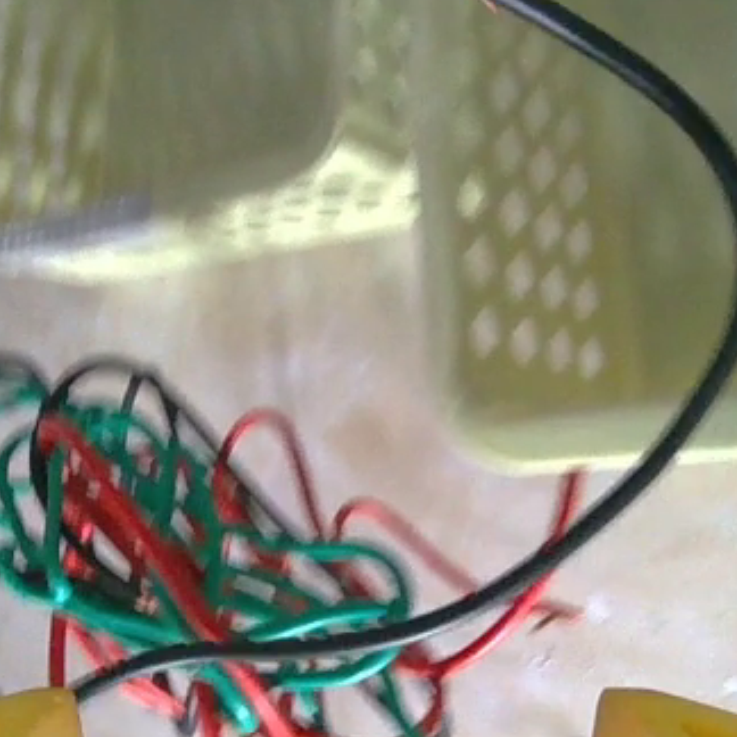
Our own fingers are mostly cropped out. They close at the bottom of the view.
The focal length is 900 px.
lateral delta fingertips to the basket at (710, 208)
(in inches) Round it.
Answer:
right: 4 inches
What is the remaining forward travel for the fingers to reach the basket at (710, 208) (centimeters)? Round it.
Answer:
15 centimeters
